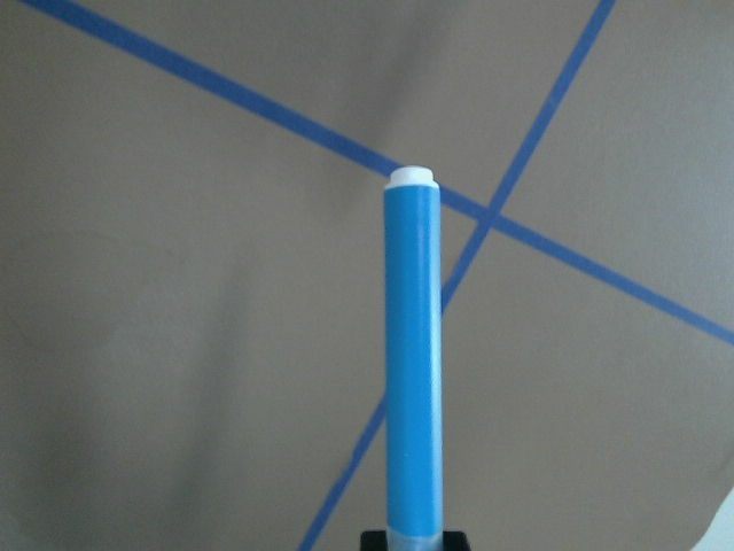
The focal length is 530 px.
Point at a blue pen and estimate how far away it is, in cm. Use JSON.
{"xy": [411, 192], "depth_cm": 13.4}
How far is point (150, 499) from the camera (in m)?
0.322
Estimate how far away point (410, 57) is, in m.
0.281
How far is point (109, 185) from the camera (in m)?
0.257
